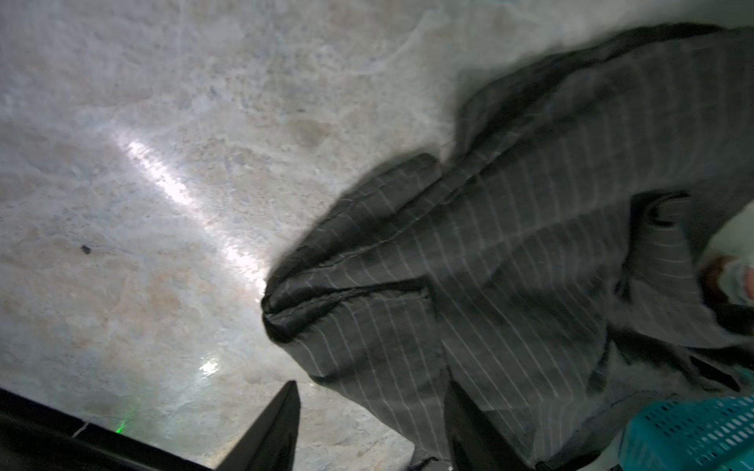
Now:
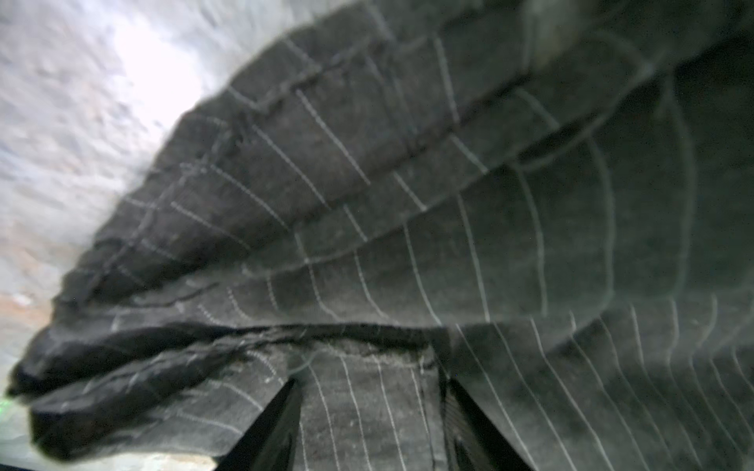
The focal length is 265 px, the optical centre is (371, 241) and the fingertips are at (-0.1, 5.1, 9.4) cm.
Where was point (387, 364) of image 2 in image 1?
[407, 299]
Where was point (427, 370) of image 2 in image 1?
[426, 298]
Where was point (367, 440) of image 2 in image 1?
[402, 345]
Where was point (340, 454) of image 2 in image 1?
[389, 357]
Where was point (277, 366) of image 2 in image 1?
[353, 309]
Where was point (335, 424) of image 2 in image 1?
[384, 341]
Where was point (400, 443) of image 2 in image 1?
[419, 342]
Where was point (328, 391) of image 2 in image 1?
[379, 323]
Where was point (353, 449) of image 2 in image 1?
[396, 351]
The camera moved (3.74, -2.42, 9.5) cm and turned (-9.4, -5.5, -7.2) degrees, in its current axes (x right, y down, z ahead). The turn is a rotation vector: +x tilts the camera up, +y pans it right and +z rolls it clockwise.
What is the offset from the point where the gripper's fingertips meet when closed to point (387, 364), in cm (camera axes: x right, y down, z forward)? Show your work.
Same point in image 1: (407, 299)
Lens distortion: small
Without the rotation = (407, 299) rotated by (9.4, 5.5, 7.2) degrees = (427, 261)
Disparity in y = 261 − 364 = -103 px
Pixels from centre = 261 − 241 = 20 px
Depth = (focal length × move down − pixels from centre × move ahead) ÷ disparity = (265 × (-2.42) − 20 × 9.5) ÷ (-103) = (-641.3 − 190) ÷ (-103) = -831.3 ÷ (-103) = 8.1 cm
Right of the camera ≈ 0.5 cm
Down from the camera ≈ 3.5 cm
From the fingertips = (right, down, depth) − fingertips = (0.5, 3.5, 8.1) − (-0.1, 5.1, 9.4) = (0.6, -1.6, -1.3) cm
Between the fingers? no
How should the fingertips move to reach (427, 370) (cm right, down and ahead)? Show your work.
Same point in image 1: (426, 298)
Lens distortion: small
Without the rotation = (426, 298) rotated by (9.4, 5.5, 7.2) degrees = (447, 263)
Disparity in y = 263 − 370 = -107 px
Pixels from centre = 263 − 241 = 22 px
Depth = (focal length × move down − pixels from centre × move ahead) ÷ disparity = (265 × (-2.42) − 22 × 9.5) ÷ (-107) = (-641.3 − 209) ÷ (-107) = -850.3 ÷ (-107) = 7.9 cm
Right of the camera ≈ 1.7 cm
Down from the camera ≈ 3.6 cm
From the fingertips = (right, down, depth) − fingertips = (1.7, 3.6, 7.9) − (-0.1, 5.1, 9.4) = (1.8, -1.5, -1.5) cm
Between the fingers? no
